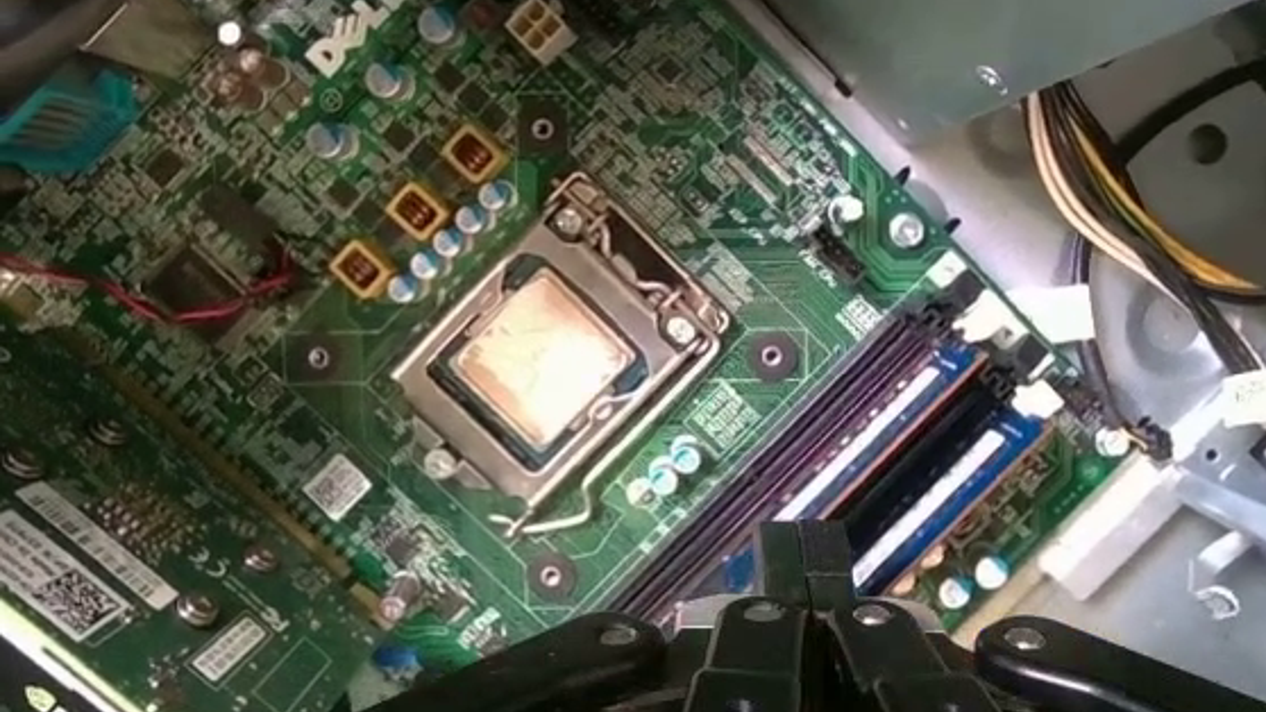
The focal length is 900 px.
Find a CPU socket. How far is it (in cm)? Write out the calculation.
Pixel: (586, 329)
Opposite edges: (461, 458), (661, 247)
Span in the image = sqrt((661 - 461)^2 + (458 - 247)^2) = 291 px
Real span: about 6.7 cm
Depth = focal length * real span / span in the image = 900 * 6.7 / 291 = 20.7 cm
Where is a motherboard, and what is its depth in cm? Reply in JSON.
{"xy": [445, 323], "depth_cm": 20.6}
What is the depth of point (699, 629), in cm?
12.7
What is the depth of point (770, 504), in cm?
20.5
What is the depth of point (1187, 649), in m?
0.242
